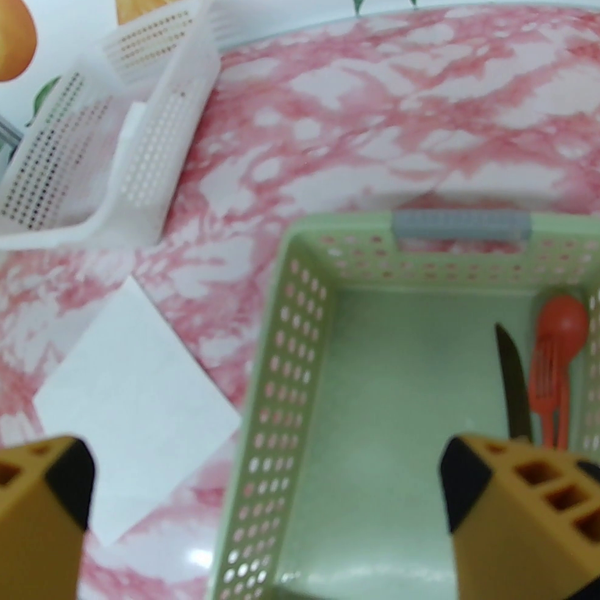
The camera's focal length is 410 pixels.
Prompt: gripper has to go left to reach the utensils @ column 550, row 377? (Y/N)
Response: N

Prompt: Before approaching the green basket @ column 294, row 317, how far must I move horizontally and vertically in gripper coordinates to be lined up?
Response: Right 14mm, down 55mm

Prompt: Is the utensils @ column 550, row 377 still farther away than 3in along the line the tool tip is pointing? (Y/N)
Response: Y

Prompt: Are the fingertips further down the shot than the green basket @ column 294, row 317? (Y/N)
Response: Y

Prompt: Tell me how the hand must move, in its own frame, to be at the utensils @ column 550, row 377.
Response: Right 177mm, down 69mm, forward 90mm

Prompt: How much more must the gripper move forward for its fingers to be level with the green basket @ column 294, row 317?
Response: Around 150mm

